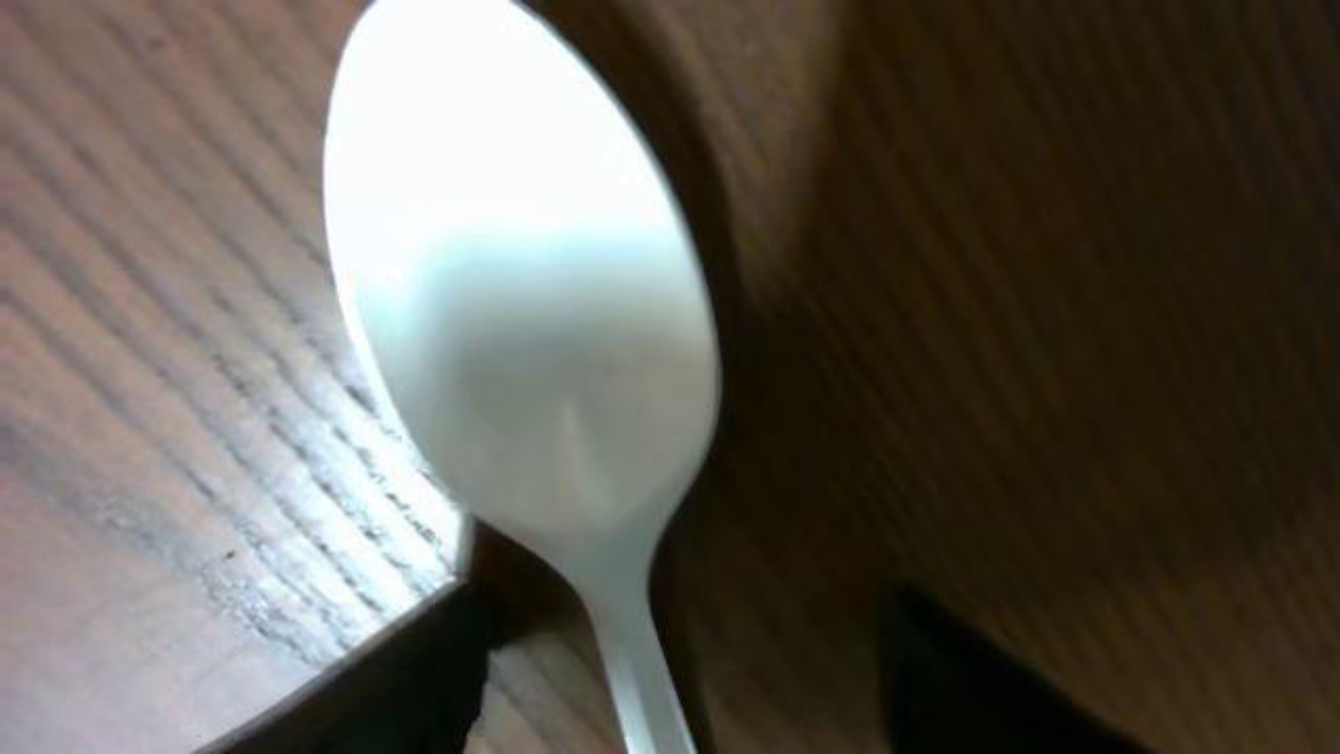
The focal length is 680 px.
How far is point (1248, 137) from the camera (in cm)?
7.8
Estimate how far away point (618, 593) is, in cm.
9.1
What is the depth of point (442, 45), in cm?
6.4
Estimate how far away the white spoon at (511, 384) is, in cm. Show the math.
Actual span ≈ 3.8 cm
Opposite edges: (402, 424), (709, 314)
Apparent span = √((709 - 402)² + (424 - 314)²) = 326 px
Depth = focal length · actual span / apparent span = 680 · 3.8 / 326 = 7.9 cm
